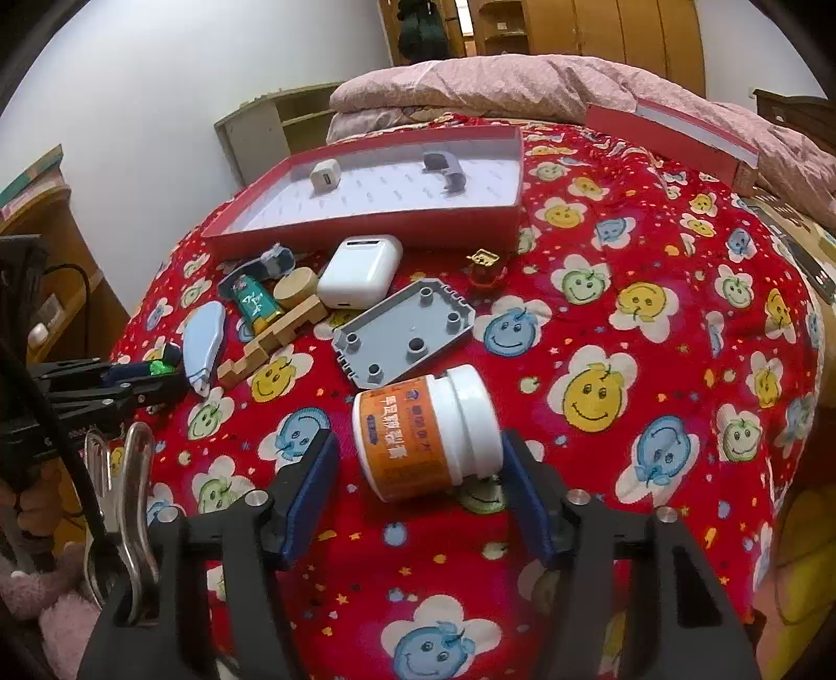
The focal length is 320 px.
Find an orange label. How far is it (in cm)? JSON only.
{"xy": [402, 438], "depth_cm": 9.5}
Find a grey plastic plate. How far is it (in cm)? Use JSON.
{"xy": [425, 317], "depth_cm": 16.4}
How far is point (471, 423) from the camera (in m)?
0.093
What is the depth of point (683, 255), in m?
0.129
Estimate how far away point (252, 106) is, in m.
1.006
